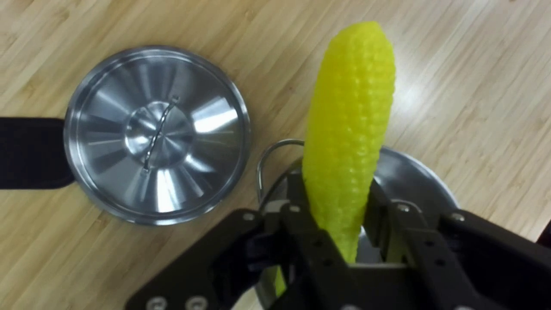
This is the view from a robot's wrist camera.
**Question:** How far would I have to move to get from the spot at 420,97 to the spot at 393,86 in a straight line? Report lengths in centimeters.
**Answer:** 12.1

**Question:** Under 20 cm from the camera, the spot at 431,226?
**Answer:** yep

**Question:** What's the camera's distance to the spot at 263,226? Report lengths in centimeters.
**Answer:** 12.2

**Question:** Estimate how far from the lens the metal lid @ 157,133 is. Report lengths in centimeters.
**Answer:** 21.4

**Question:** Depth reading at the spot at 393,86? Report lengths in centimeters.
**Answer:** 13.3

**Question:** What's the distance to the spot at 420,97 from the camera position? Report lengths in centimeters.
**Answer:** 23.7

